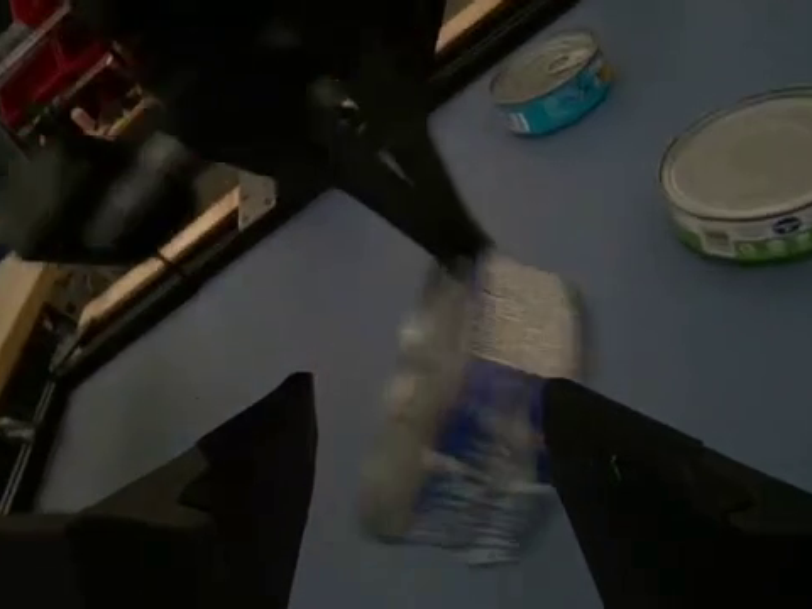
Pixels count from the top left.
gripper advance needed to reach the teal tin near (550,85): 319mm
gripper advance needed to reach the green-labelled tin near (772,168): 148mm
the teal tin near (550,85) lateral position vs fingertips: 101mm right
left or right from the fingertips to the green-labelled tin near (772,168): right
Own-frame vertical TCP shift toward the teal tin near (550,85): up
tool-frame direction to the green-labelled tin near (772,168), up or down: up
